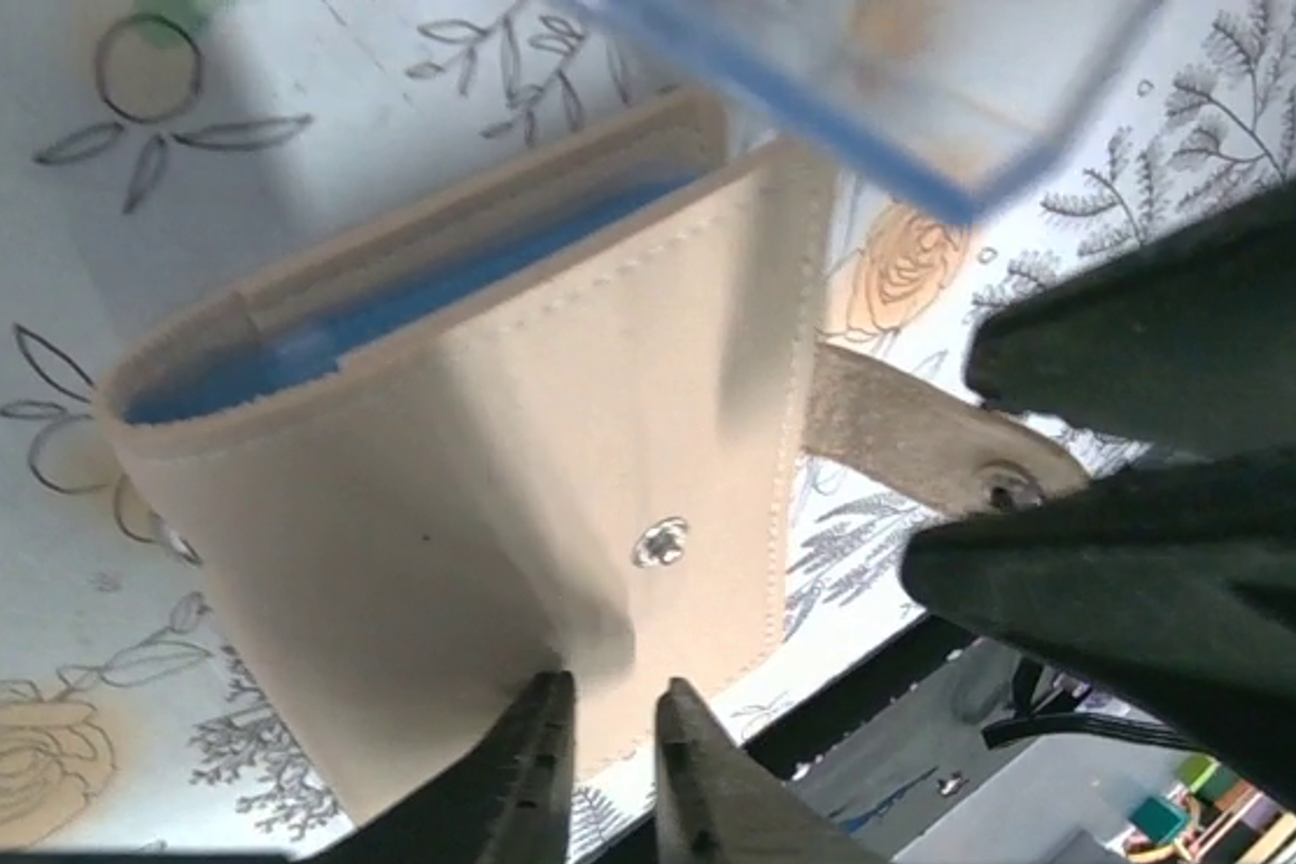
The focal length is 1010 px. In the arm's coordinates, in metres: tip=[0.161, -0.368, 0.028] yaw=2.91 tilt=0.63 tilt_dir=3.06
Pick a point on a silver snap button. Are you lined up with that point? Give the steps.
Silver snap button: at (663, 546)
Going straight down, the gripper lands at: (594, 680)
Error right in the picture: about 0.011 m
Error up in the picture: about 0.023 m
Picture right, in the arm's axes = (cos(yaw), sin(yaw)) = (cos(2.91), sin(2.91)) = (-0.973, 0.230)
Picture up, in the arm's axes = (-sin(yaw), cos(yaw)) = (-0.230, -0.973)
Move = error right * picture right + error up * picture up = 0.011 * (-0.973, 0.230) + 0.023 * (-0.230, -0.973) = (-0.016, -0.020) m
New position = tip + move = (0.161, -0.368) + (-0.016, -0.020) = (0.145, -0.388) m
Distance to move = sqrt((-0.016)^2 + (-0.020)^2) = 0.026 m
Lined up (within 0.02 m)? 0.026 >= 0.02, so no
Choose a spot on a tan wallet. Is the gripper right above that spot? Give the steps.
Tan wallet: at (476, 513)
Going straight down, the gripper lands at: (594, 680)
Error right in the picture: about -0.016 m
Error up in the picture: about 0.042 m
Picture right, in the arm's axes = (cos(yaw), sin(yaw)) = (cos(2.91), sin(2.91)) = (-0.973, 0.230)
Picture up, in the arm's axes = (-sin(yaw), cos(yaw)) = (-0.230, -0.973)
Move = error right * picture right + error up * picture up = -0.016 * (-0.973, 0.230) + 0.042 * (-0.230, -0.973) = (0.006, -0.045) m
New position = tip + move = (0.161, -0.368) + (0.006, -0.045) = (0.167, -0.413) m
Distance to move = sqrt(0.006^2 + (-0.045)^2) = 0.045 m
Lined up (within 0.02 m)? 0.045 >= 0.02, so no
